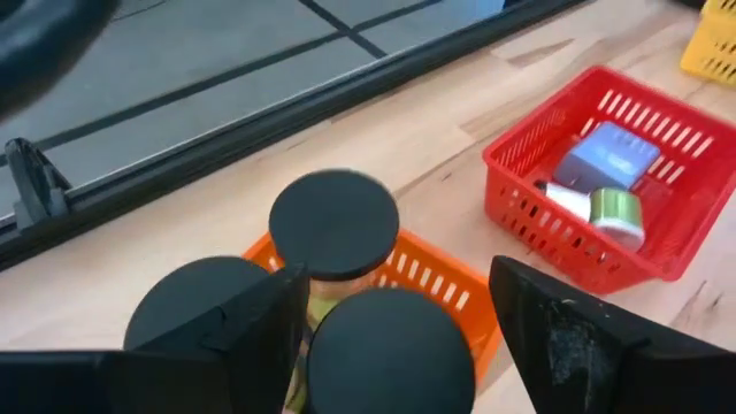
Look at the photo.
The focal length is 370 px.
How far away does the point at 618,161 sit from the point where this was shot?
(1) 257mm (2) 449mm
(1) 257mm
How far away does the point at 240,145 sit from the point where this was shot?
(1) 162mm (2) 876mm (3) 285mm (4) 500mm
(3) 285mm
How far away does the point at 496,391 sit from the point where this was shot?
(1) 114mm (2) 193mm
(2) 193mm
